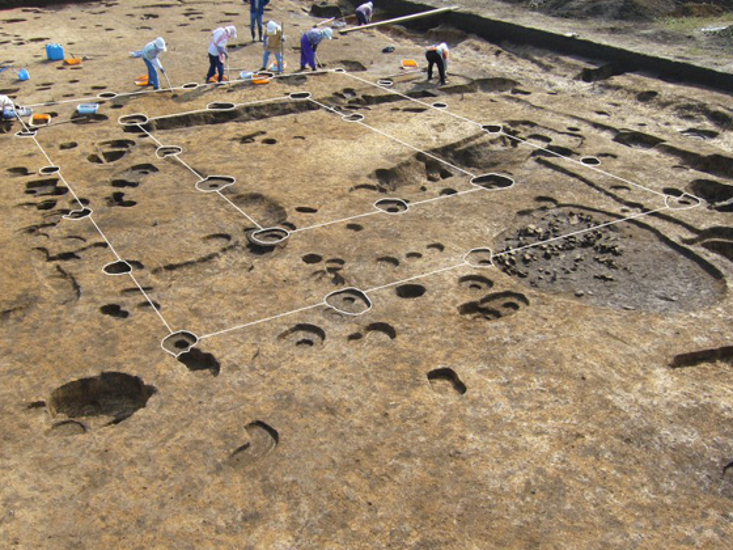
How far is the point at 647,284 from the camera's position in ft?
21.7

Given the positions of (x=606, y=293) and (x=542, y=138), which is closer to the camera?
(x=606, y=293)

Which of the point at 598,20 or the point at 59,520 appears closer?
the point at 59,520

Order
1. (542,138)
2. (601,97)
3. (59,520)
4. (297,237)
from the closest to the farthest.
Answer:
1. (59,520)
2. (297,237)
3. (542,138)
4. (601,97)

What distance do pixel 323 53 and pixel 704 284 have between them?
9.83 m

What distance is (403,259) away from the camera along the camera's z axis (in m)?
6.80

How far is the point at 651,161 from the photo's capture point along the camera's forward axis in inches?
364

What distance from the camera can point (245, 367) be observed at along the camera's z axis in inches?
209

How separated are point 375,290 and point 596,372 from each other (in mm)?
1966

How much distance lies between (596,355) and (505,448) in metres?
1.34

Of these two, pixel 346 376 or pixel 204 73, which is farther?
pixel 204 73

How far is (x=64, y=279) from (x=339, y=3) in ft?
52.0

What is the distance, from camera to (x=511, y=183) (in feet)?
28.2

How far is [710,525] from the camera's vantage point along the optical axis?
13.4 feet

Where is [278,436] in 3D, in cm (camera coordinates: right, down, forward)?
(-57, 104, 468)

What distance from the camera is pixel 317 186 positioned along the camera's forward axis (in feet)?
27.4

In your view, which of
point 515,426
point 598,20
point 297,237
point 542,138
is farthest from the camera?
point 598,20

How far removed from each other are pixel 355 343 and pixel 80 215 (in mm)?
3699

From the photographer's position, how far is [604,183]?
335 inches

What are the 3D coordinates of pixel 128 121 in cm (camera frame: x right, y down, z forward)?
(-341, -221, 1044)

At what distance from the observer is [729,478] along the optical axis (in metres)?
4.44

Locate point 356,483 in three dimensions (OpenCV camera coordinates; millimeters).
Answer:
(-58, 1233, 4314)

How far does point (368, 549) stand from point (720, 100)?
33.4ft
